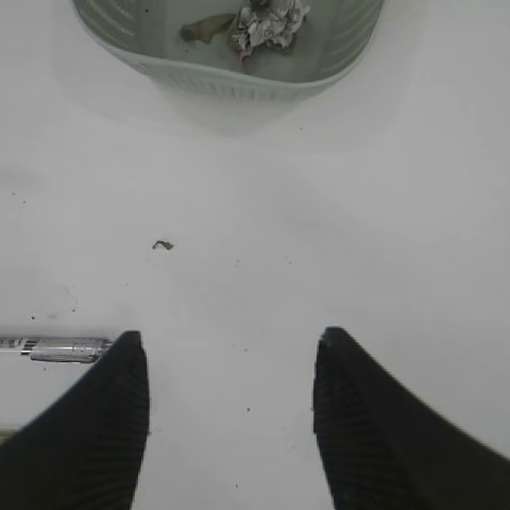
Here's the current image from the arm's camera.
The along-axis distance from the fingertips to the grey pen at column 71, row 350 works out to 178 mm.
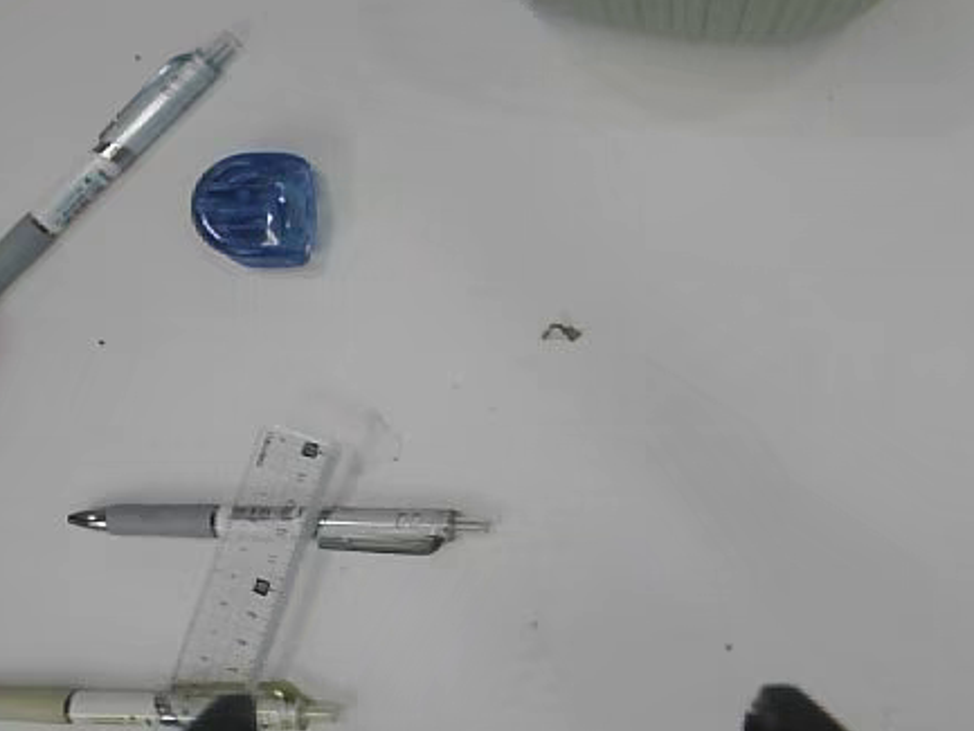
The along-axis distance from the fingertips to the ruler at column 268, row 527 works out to 244 mm.
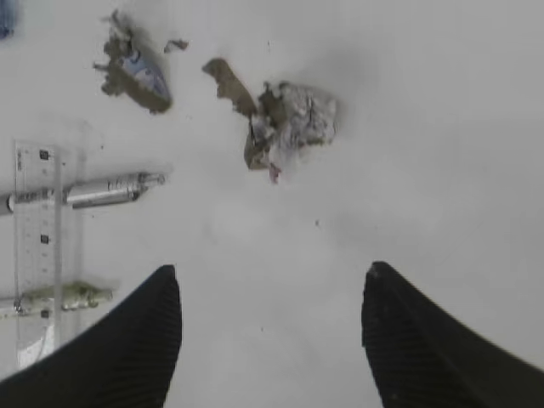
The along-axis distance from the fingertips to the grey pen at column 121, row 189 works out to 118 mm.
